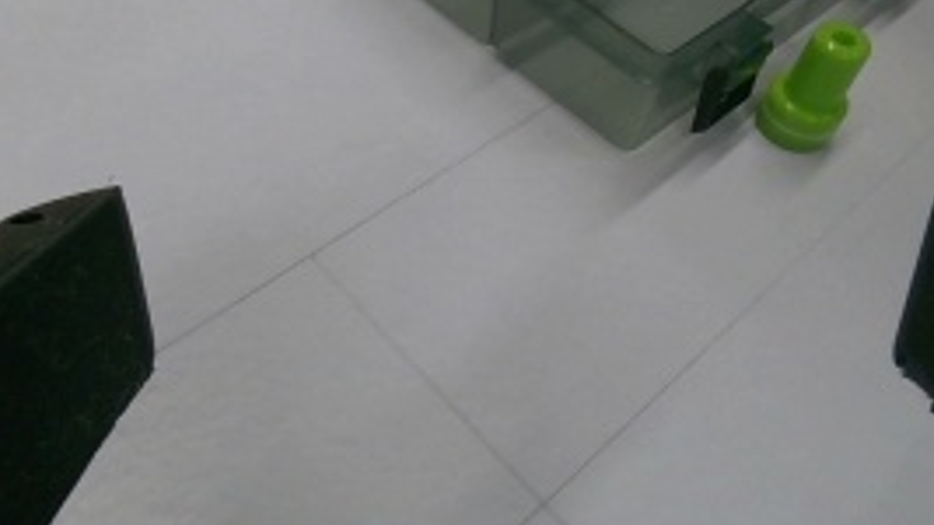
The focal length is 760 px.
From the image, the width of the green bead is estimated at 0.020 metres.
